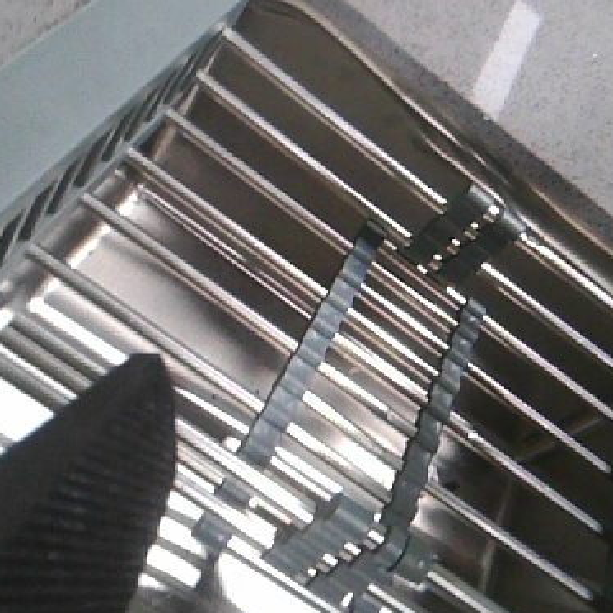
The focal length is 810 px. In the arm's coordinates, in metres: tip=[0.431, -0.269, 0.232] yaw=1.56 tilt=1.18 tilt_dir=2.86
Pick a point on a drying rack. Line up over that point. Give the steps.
Drying rack: pixel (402, 238)
Where the gripper would land: below the image
Offset right in the image: about 0.127 m
Offset up in the image: about 0.220 m
Image right, in the arm's axes = (cos(yaw), sin(yaw)) = (cos(1.56), sin(1.56)) = (0.011, 1.000)
Image up, in the arm's axes = (-sin(yaw), cos(yaw)) = (-1.000, 0.011)
Move = offset right * image right + offset up * image up = 0.127 * (0.011, 1.000) + 0.220 * (-1.000, 0.011) = (-0.219, 0.129) m
New position = tip + move = (0.431, -0.269) + (-0.219, 0.129) = (0.212, -0.140) m
Length of the move = sqrt((-0.219)^2 + 0.129^2) = 0.254 m
Already lined up (within 0.02 m)? 0.254 >= 0.02, so no
